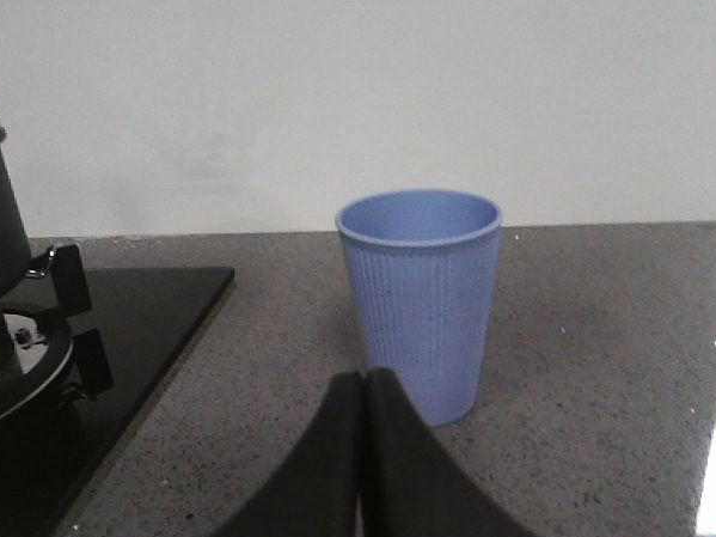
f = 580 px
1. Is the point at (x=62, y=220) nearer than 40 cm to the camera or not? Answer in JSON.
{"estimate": false}
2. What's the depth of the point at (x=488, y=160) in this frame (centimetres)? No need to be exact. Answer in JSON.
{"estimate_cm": 53}
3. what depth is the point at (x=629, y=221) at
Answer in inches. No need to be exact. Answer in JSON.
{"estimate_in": 21}
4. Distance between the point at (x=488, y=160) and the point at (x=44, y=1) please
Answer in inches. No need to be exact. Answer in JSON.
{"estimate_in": 16}
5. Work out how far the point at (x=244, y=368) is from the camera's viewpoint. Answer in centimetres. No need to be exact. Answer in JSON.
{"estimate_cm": 37}
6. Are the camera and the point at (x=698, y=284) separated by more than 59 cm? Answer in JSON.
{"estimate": false}
